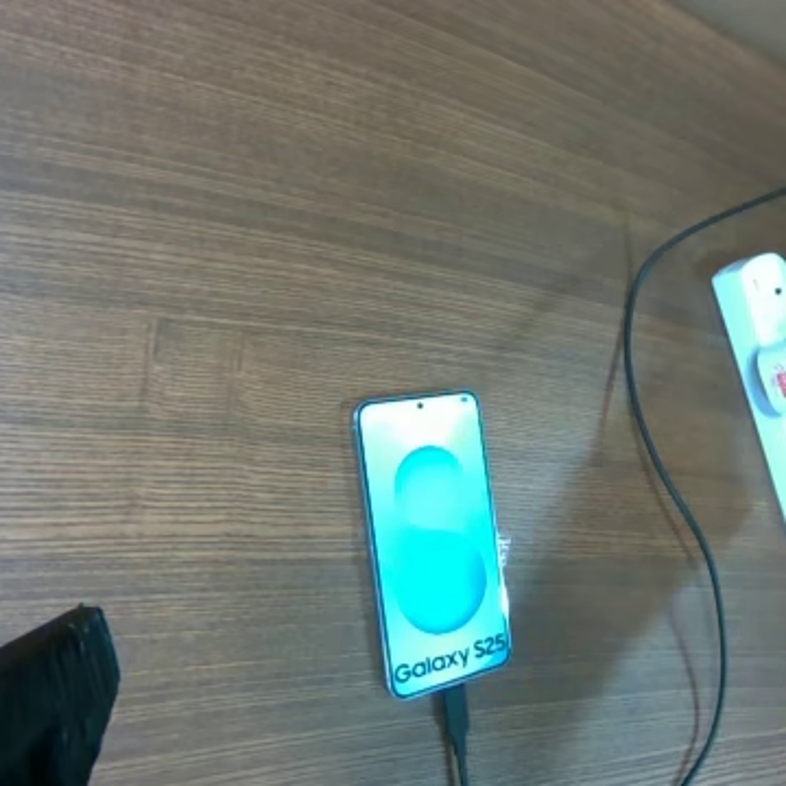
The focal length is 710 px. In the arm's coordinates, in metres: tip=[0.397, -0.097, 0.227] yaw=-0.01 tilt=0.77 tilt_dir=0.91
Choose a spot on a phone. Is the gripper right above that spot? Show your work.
Phone: at (426, 487)
Going straight down, the gripper lands at: (176, 535)
Error right in the picture ≈ 0.118 m
Error up in the picture ≈ 0.021 m
Picture right, in the arm's axes = (cos(yaw), sin(yaw)) = (cos(-0.01), sin(-0.01)) = (1.000, -0.010)
Picture up, in the arm's axes = (-sin(yaw), cos(yaw)) = (0.010, 1.000)
Move = error right × picture right + error up × picture up = 0.118 × (1.000, -0.010) + 0.021 × (0.010, 1.000) = (0.118, 0.020) m
Goal = tip + move = (0.397, -0.097) + (0.118, 0.020) = (0.515, -0.077) m
Length of the move = √(0.118² + 0.020²) = 0.120 m
Lined up (within 0.02 m)? 0.120 ≥ 0.02, so no
